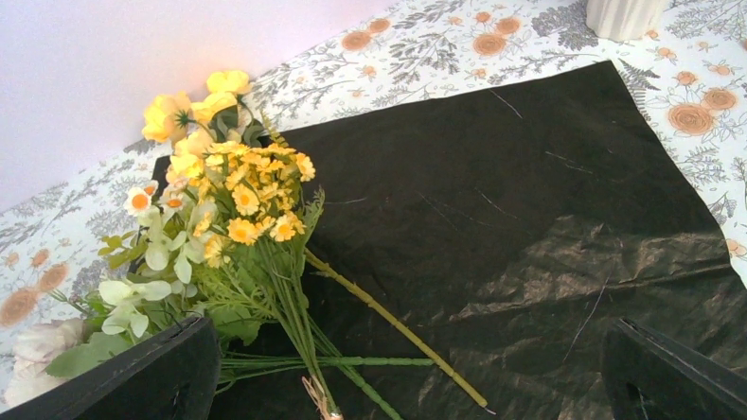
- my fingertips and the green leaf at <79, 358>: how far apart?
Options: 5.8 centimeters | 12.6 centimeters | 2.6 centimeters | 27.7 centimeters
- 27.7 centimeters
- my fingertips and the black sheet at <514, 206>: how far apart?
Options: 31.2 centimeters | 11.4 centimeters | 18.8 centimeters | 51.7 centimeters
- 31.2 centimeters
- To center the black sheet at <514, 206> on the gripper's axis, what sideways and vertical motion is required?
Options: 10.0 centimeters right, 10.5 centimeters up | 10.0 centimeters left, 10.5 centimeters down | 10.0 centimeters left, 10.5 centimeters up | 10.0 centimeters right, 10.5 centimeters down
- 10.0 centimeters right, 10.5 centimeters down
